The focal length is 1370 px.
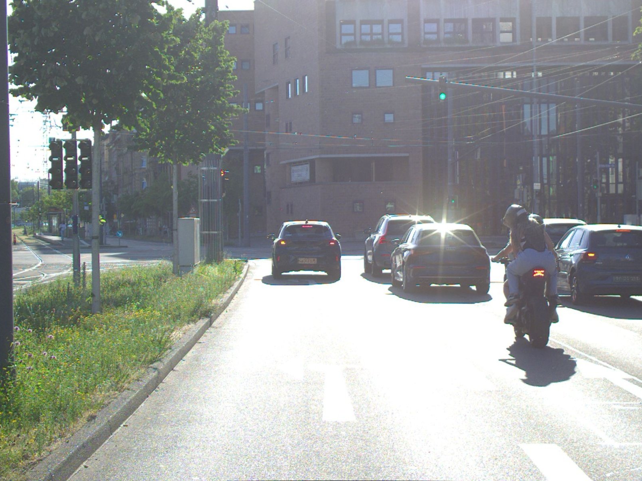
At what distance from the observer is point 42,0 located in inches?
701

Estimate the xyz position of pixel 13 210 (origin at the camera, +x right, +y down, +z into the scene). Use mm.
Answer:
(-2229, -216, 9974)

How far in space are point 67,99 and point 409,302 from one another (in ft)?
30.6

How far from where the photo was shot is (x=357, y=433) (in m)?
9.84

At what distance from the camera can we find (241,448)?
9076mm

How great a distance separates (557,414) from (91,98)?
8.65 metres

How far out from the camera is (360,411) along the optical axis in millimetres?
10940

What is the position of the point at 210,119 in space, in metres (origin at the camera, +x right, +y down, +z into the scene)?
(-2.34, -2.54, 29.00)

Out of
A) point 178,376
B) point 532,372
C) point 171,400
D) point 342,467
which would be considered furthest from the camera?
point 532,372

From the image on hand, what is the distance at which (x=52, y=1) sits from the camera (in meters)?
18.0

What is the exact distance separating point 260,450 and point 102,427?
3.48 feet

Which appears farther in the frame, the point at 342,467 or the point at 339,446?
the point at 339,446

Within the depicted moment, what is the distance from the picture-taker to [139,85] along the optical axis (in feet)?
56.7

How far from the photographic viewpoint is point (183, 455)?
28.9 feet

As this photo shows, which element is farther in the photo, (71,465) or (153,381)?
(153,381)

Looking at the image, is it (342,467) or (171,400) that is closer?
(342,467)

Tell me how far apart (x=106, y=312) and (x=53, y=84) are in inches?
118

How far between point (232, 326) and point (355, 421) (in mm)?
8851

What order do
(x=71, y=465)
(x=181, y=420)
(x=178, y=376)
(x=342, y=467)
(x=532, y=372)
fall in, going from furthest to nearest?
(x=532, y=372) → (x=178, y=376) → (x=181, y=420) → (x=342, y=467) → (x=71, y=465)

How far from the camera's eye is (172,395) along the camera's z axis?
11.9 metres

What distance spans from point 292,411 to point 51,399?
2.01 metres

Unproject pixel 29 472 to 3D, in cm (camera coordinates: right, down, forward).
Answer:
(-157, 124, 740)

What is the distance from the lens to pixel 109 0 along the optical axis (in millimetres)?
16825
